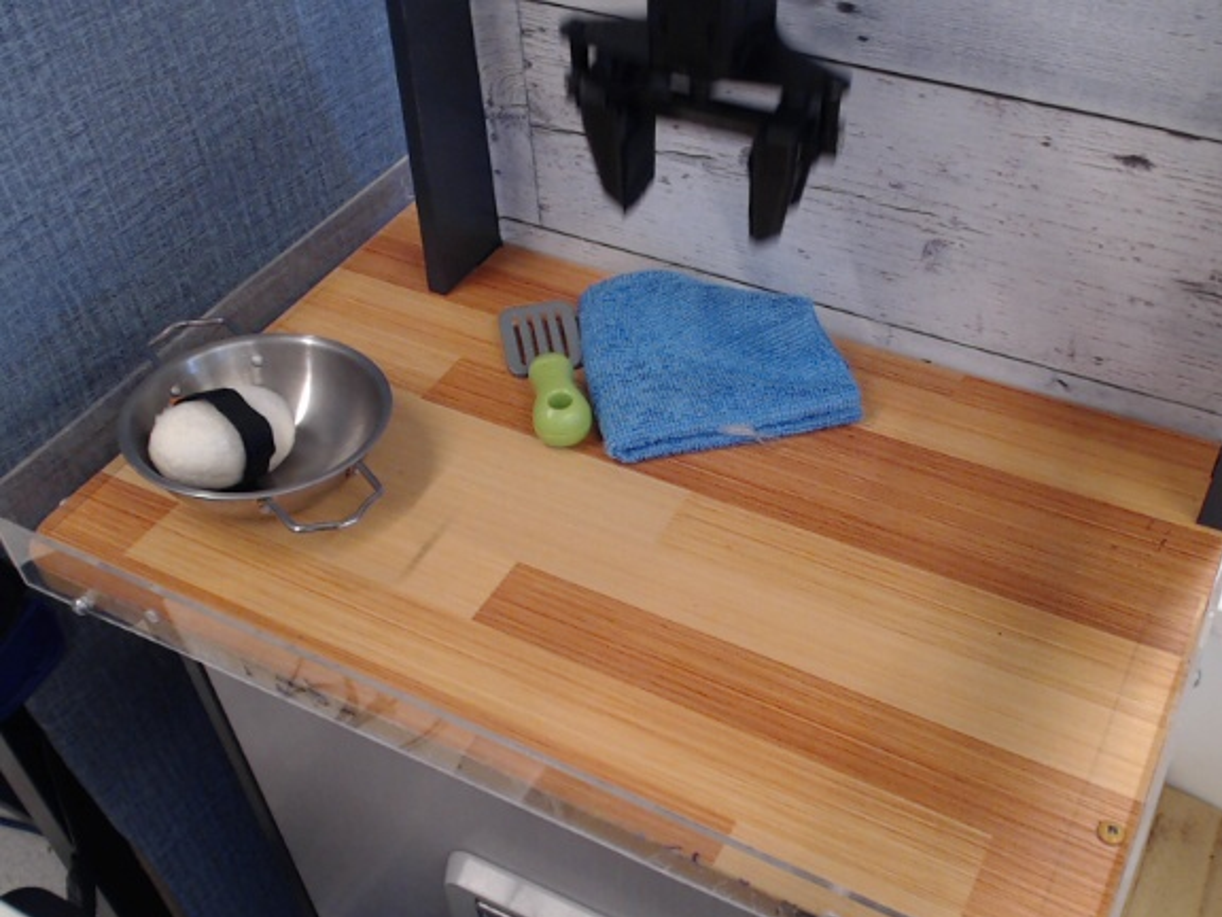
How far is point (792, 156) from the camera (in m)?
0.43
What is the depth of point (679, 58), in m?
0.42
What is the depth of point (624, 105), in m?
0.45
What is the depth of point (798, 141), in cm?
42.9
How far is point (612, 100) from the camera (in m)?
0.44
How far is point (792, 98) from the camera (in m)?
0.43
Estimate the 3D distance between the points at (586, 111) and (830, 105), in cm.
8.6
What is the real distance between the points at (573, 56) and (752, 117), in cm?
6.7
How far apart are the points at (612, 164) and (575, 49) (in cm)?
4.1
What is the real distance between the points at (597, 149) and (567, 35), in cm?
4.0
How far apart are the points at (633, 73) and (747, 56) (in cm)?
4.7
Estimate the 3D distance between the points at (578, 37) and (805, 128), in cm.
8.3
